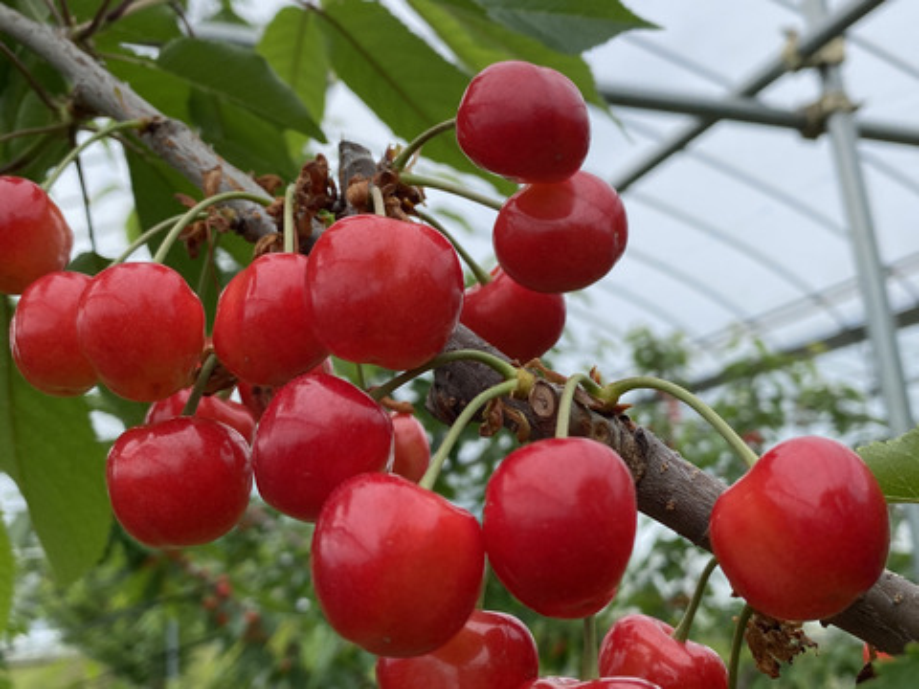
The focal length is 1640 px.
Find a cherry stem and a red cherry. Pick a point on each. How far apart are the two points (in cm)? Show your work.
Cherry stem: at (690, 402), depth ~ 21.9 cm
Red cherry: at (803, 531), depth ~ 19.9 cm
Gap in the image plane ~ 1.8 cm
Depth gap = 21.9 - 19.9 = 2.0 cm
Distance = sqrt(gap in the image plane**2 + depth gap**2) = sqrt(1.8**2 + 2.0**2) = 2.7 cm
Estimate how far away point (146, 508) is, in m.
0.240
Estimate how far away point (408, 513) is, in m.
0.201
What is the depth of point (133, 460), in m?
0.243
